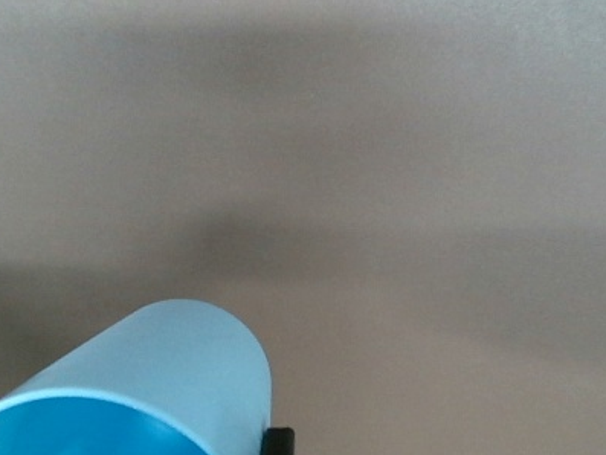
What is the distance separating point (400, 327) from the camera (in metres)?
0.324

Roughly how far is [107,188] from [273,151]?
9.9 cm

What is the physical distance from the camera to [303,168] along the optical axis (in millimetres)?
304

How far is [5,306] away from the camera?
37.2 cm

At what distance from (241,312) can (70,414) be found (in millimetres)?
155

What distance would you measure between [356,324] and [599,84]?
16.9cm

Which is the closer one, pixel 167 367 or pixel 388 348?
pixel 167 367

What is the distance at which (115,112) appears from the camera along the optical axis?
1.026 ft

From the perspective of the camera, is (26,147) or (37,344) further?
(37,344)

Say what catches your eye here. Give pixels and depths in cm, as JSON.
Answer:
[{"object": "cup", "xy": [161, 376], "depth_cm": 14.1}]

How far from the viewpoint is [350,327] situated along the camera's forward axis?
0.330 m

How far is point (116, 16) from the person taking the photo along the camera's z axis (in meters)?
0.295

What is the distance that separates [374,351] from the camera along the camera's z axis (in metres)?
0.332

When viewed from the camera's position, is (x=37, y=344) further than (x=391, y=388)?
Yes

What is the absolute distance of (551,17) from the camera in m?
0.259

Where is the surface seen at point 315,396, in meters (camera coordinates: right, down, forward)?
(0.007, 0.101, 0.350)

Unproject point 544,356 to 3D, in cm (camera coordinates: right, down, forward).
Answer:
(12.9, 6.9, 31.3)

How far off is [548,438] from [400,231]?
0.149 meters
